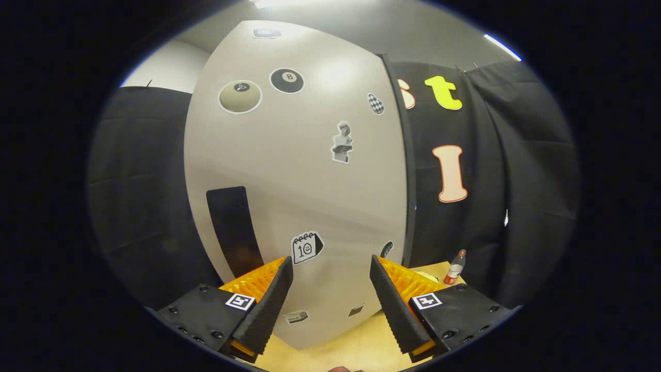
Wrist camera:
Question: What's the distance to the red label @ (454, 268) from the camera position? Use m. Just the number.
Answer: 0.463

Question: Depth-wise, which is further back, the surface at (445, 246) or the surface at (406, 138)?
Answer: surface at (445, 246)

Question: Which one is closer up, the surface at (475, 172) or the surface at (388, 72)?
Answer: surface at (388, 72)

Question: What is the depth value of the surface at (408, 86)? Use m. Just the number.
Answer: 0.627

